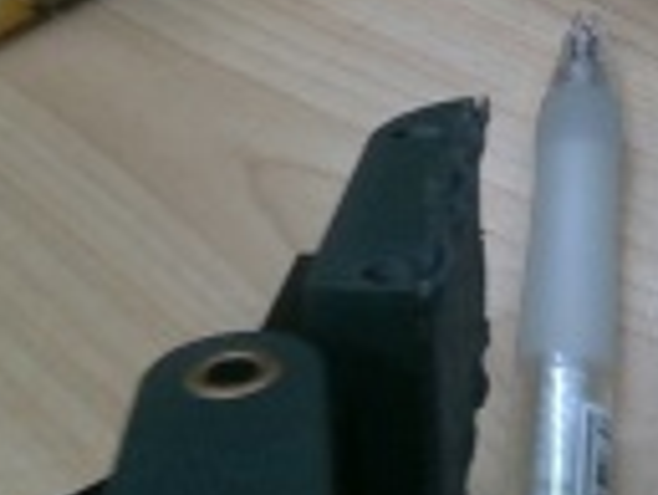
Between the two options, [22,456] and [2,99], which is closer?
[22,456]

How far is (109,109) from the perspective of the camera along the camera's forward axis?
184mm

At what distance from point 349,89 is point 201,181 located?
2.5 centimetres

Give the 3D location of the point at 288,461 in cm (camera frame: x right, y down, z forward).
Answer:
(-0.2, 1.2, 6.4)

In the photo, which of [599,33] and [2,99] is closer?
[599,33]

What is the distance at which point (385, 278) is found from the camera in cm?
7.4

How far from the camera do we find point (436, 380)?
0.248 ft

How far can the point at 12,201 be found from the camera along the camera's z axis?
18.1 centimetres

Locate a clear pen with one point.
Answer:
(578, 278)

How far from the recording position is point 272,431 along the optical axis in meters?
0.067

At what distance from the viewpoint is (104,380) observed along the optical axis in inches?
6.27

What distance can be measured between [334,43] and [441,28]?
0.017m

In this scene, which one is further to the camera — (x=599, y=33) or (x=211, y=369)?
(x=599, y=33)

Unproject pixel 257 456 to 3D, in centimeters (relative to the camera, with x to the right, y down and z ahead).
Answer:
(-0.3, 1.1, 6.5)

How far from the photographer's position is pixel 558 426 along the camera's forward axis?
0.419 ft

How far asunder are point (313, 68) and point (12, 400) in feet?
0.204

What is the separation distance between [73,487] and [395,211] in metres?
0.086

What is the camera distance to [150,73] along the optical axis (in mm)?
185
